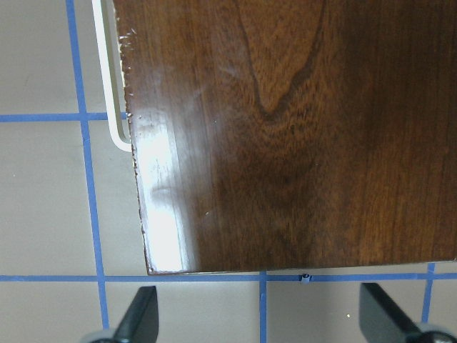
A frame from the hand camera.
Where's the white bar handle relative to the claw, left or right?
left

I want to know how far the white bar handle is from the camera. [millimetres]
roughly 292 mm

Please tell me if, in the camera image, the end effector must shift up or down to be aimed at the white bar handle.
up

